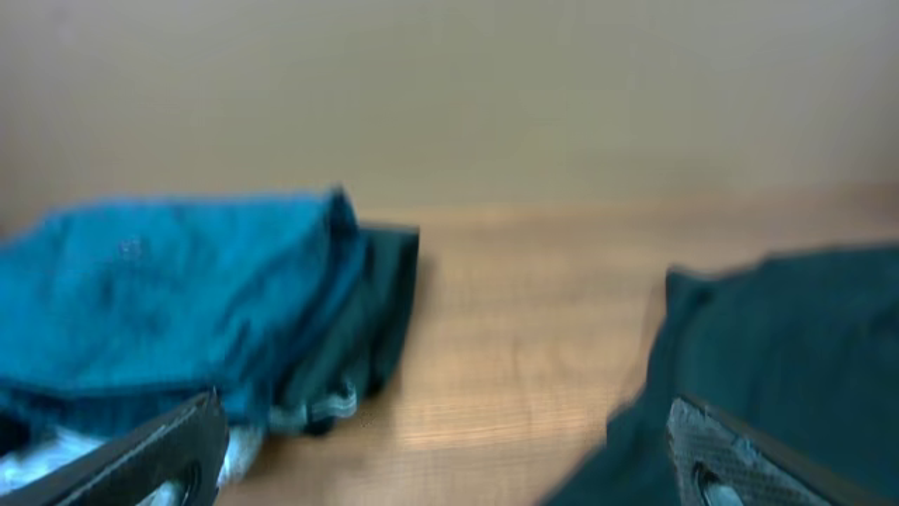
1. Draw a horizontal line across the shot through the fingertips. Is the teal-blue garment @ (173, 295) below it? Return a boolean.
False.
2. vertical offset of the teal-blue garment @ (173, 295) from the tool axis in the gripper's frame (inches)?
Go 3.1 in down.
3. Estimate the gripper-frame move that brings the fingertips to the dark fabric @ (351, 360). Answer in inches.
The gripper should go 2.6 in left, 4.9 in down and 6.6 in forward.
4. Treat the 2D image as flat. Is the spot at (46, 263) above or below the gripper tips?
The spot at (46, 263) appears above the gripper tips in the 2D image.
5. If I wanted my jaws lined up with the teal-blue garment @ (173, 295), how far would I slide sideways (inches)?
Roughly 7.0 in left.
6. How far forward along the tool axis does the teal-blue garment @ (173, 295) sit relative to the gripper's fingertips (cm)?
That'd be 17.7 cm.
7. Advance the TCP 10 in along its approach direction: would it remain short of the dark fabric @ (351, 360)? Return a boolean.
False
